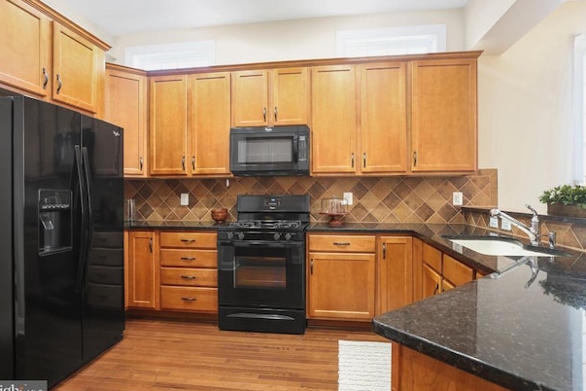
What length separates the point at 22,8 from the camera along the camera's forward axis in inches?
78.0

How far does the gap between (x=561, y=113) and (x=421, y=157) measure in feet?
4.63

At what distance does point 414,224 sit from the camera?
307 centimetres

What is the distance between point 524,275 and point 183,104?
9.78 feet

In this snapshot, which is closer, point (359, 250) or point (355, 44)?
point (359, 250)

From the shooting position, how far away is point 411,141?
287 centimetres

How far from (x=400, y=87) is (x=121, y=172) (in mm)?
2497

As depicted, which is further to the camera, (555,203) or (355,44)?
(355,44)

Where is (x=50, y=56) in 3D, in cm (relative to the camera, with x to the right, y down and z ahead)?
(-167, -95, 218)

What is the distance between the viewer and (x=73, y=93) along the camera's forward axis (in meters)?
2.36

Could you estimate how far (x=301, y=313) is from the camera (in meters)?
2.72

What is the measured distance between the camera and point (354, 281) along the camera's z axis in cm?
274

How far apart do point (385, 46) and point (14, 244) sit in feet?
11.1

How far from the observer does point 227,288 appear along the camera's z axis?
9.15 feet

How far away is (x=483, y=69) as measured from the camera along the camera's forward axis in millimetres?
3070

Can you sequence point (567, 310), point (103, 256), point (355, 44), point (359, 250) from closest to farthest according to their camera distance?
point (567, 310) < point (103, 256) < point (359, 250) < point (355, 44)

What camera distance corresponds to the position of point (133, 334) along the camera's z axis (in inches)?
107

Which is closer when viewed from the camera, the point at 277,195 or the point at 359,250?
the point at 359,250

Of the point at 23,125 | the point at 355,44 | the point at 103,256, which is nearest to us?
the point at 23,125

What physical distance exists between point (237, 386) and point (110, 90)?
9.10 feet

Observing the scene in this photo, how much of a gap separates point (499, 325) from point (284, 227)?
7.11 feet

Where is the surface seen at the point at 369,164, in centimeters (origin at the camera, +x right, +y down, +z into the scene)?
(70, -28, 293)

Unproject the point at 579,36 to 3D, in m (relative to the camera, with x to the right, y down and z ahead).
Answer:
(2.63, -1.46, 2.95)
